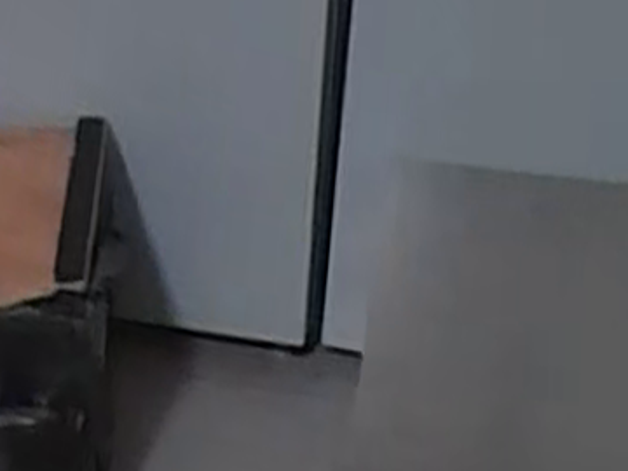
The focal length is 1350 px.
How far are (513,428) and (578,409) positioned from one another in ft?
0.32

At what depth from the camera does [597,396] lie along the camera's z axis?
1.41m

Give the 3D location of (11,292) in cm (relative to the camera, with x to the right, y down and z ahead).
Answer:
(-34.6, 6.4, 152.7)

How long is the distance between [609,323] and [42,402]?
683 mm

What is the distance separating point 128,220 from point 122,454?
0.35 metres

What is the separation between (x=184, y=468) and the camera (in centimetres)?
184.2

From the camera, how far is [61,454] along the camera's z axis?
1663 mm

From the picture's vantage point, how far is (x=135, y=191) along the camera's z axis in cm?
195.7

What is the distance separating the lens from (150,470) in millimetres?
1838

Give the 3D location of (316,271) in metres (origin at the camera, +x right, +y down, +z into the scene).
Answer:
(0.003, 0.049, 1.861)

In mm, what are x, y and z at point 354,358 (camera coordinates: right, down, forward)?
(58, 176, 1942)

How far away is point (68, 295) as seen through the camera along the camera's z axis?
1555mm

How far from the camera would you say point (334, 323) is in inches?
75.89

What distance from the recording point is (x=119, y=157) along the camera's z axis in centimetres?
195.3

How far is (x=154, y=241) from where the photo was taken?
1.99 m
